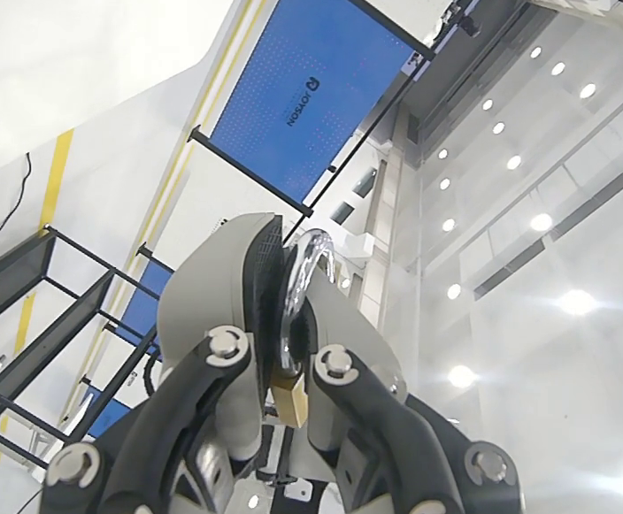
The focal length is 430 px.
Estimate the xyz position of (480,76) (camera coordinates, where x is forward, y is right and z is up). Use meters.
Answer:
(8.037, 3.168, 3.391)

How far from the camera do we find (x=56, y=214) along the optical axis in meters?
2.139

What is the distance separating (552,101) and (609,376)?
412.4 centimetres

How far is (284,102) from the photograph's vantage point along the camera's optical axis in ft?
10.911

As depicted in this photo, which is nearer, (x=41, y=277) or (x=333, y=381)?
(x=333, y=381)

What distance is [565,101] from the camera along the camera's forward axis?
6.263 metres

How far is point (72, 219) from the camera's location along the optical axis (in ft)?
7.765

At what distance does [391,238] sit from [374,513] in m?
7.581

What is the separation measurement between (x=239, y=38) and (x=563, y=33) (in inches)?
241.12

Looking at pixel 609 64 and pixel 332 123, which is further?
pixel 609 64

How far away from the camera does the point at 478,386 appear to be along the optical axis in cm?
538.5

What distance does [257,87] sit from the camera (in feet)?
10.853

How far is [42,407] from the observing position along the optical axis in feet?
12.908

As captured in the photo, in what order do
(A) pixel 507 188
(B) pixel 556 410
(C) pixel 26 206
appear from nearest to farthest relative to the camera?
(C) pixel 26 206, (B) pixel 556 410, (A) pixel 507 188

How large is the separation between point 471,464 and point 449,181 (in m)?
7.983

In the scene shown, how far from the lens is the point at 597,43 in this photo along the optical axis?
618.1 cm

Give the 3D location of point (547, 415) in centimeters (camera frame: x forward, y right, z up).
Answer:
(483.1, 267.6, -179.7)

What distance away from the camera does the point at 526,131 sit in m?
6.660

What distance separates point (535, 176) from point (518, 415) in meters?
3.270

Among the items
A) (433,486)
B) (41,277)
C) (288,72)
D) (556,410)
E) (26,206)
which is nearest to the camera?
(433,486)

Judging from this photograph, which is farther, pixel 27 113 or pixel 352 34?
pixel 352 34

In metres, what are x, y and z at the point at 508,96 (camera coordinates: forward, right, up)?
(7.399, 3.401, 2.765)

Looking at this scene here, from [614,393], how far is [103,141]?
5.235 metres
